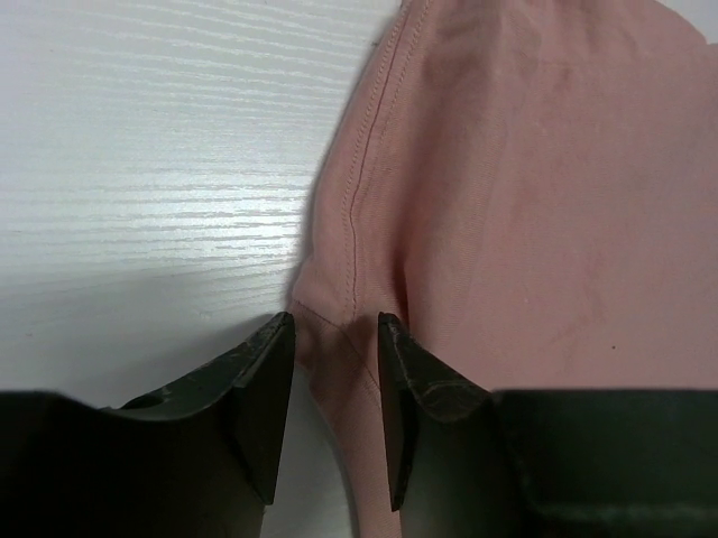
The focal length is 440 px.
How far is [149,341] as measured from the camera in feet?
0.456

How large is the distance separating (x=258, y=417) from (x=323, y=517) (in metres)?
0.082

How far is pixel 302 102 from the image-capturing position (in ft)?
0.522

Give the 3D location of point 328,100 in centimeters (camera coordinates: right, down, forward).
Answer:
(-0.8, -6.4, 16.3)

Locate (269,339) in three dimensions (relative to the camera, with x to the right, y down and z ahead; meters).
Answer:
(-0.021, 0.017, 0.116)

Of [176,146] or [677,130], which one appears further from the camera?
[677,130]

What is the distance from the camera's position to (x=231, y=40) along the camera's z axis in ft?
0.493

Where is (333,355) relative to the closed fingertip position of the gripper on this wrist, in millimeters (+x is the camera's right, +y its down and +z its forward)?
(-1, 12, 5)

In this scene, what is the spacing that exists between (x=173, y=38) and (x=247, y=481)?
0.136m

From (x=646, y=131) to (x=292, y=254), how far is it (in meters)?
0.187

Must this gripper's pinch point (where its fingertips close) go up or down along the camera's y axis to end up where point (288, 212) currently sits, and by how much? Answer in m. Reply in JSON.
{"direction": "up", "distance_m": 0.038}

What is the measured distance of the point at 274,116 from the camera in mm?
155

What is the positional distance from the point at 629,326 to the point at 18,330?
251 mm

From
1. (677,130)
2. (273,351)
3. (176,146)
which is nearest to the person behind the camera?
(273,351)

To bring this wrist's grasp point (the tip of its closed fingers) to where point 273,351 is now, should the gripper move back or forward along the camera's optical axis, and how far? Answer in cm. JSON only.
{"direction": "back", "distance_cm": 3.5}

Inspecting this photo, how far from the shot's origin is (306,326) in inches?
6.07

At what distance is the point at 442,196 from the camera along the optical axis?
0.525 feet

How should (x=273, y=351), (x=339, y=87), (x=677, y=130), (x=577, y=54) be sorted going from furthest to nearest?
(x=677, y=130) > (x=577, y=54) > (x=339, y=87) > (x=273, y=351)

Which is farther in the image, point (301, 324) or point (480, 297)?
point (480, 297)

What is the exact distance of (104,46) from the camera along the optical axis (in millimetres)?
136

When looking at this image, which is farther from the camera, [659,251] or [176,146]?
[659,251]

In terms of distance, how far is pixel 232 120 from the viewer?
0.491 ft

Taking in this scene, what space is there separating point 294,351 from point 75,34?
0.120m

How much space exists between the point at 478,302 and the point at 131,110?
0.141 m

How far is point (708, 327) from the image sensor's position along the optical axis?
23.8 centimetres

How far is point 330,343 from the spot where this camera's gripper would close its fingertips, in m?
0.009

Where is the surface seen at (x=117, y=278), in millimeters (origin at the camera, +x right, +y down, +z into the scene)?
(-72, 2, 136)
